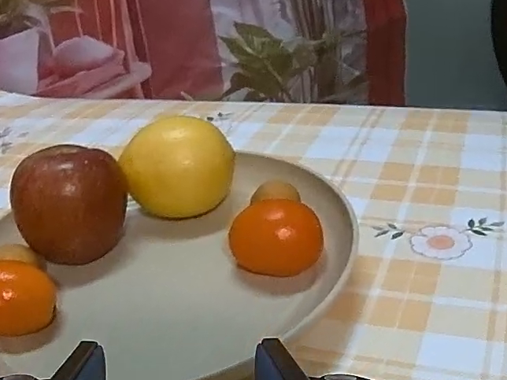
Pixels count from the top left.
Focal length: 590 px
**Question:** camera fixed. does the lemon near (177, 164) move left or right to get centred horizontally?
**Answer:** right

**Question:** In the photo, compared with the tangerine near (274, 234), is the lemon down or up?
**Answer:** up

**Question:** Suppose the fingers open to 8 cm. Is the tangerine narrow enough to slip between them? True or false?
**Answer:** true

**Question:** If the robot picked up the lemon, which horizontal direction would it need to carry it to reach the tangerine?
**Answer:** right

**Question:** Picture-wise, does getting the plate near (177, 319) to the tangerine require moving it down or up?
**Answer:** up

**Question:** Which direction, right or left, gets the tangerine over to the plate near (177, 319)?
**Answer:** left

